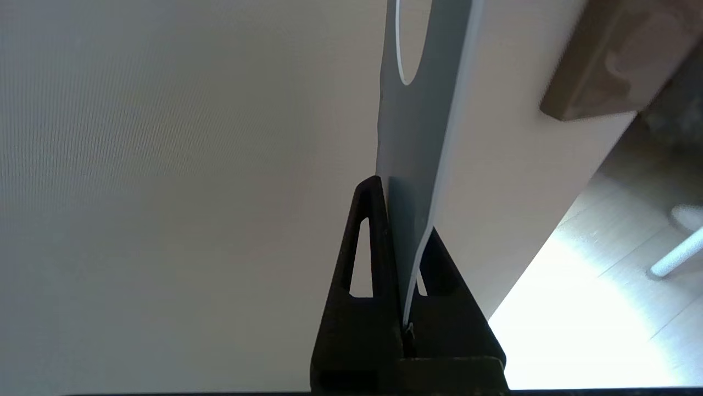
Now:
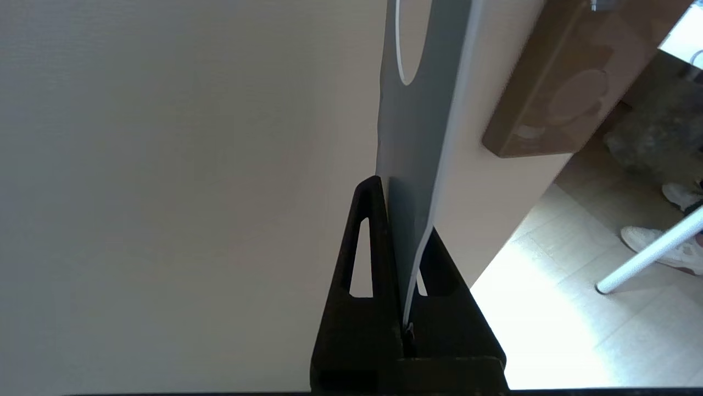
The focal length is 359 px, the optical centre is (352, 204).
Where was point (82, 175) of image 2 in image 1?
[162, 162]
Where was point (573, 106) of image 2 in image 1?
[641, 59]
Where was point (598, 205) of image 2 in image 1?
[643, 186]
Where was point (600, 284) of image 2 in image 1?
[653, 267]
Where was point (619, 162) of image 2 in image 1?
[661, 140]
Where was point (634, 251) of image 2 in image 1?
[689, 230]
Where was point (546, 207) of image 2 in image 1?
[588, 189]
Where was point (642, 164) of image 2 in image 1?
[688, 140]
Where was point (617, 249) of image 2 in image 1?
[668, 230]
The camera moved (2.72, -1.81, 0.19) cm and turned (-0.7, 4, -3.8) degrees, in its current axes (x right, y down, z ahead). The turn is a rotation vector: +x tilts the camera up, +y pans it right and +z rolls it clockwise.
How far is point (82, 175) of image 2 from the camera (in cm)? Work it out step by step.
In image 1: (162, 162)
Lens distortion: small
With the camera's turn undone = (162, 162) rotated by (0.7, -4, 3.8) degrees = (132, 142)
Shift in x = 132 - 82 = 50 px
Pixels from centre = 132 - 352 = -220 px
Depth = (focal length * move right - pixels from centre * move ahead) / shift = (359 * 2.72 - (-220) * 0.19) / 50 = (976.48 - (-41.8)) / 50 = 1018.28 / 50 = 20.4 cm
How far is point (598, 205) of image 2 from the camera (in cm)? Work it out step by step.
In image 1: (643, 186)
Lens distortion: small
With the camera's turn undone = (643, 186) rotated by (0.7, -4, 3.8) degrees = (604, 200)
Shift in x = 604 - 598 = 6 px, too small to triangulate
Depth ~ 145.4 cm
